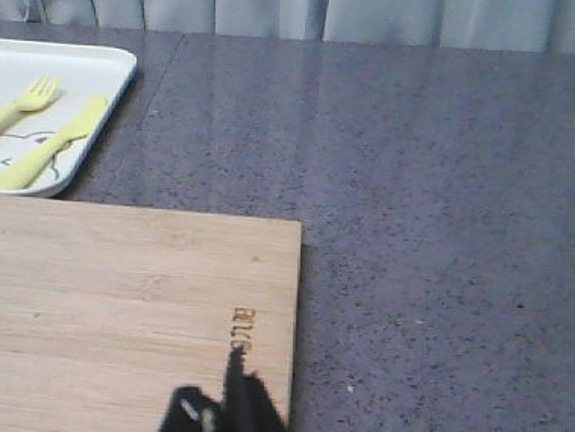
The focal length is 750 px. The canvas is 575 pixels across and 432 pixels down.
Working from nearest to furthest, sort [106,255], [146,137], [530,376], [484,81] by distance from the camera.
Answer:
[530,376], [106,255], [146,137], [484,81]

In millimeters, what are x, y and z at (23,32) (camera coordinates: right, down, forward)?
(-262, -183, 727)

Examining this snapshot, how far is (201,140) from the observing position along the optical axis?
1.792 feet

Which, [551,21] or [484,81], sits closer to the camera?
[484,81]

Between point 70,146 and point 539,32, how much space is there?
473 mm

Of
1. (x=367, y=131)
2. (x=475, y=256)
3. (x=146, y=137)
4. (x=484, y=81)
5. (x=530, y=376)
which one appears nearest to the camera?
(x=530, y=376)

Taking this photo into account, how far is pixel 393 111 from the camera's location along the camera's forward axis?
61.4cm

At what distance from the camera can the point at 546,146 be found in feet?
1.89

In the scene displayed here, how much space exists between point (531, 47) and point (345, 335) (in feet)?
1.61

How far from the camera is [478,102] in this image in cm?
64.2

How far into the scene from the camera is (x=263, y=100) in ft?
2.02

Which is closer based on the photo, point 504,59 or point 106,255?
point 106,255

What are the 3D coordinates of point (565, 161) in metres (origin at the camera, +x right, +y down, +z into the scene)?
(0.194, -0.038, 0.556)

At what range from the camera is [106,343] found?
323 millimetres

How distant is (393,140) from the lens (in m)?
0.57

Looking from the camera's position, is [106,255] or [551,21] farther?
[551,21]

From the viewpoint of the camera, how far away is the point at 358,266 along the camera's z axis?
42.2 cm

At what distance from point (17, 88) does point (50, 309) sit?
12.29 inches

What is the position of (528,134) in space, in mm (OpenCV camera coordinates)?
(180, -61, 593)

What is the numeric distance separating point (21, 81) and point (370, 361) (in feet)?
1.32

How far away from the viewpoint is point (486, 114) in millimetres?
620

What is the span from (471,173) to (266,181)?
14.1 cm

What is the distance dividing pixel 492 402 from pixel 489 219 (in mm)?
163
